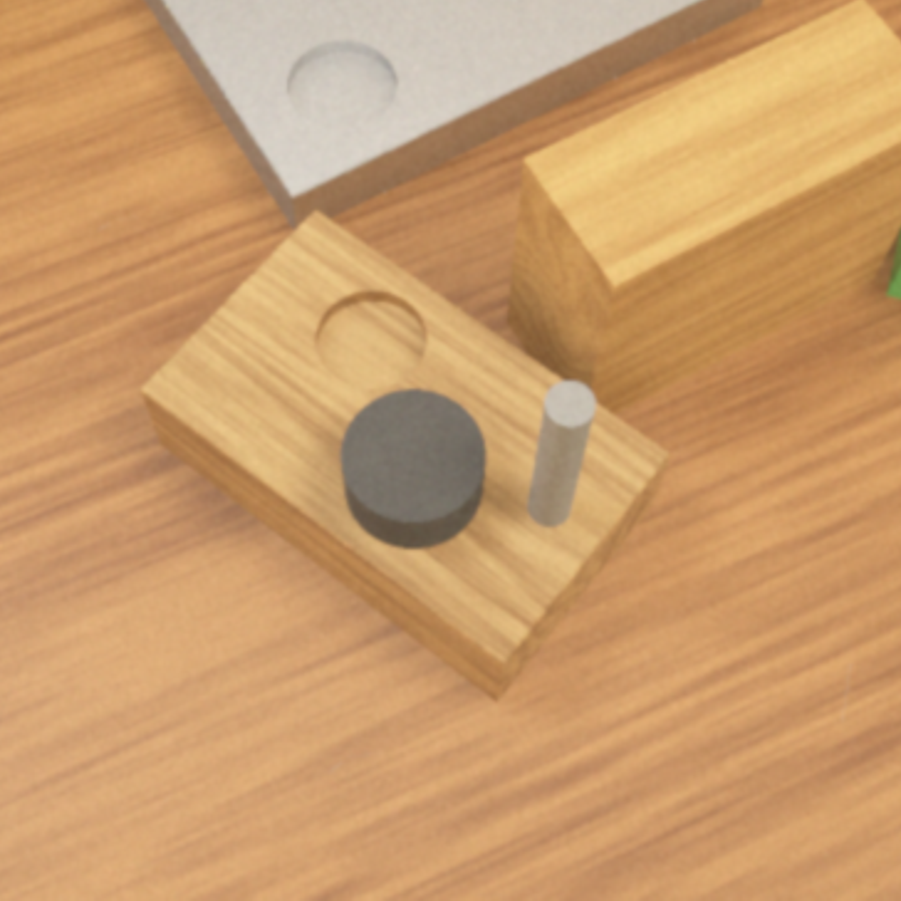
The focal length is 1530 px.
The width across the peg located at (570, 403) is 10 mm.
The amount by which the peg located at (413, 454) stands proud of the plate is 17 mm.
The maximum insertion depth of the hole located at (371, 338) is 6 mm.
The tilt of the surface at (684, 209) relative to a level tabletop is 0°.
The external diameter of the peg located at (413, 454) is 34 mm.
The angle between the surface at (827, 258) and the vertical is 0°.
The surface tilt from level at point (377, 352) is 0°.
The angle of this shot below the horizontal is 66°.
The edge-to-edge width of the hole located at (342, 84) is 31 mm.
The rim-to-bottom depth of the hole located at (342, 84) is 5 mm.
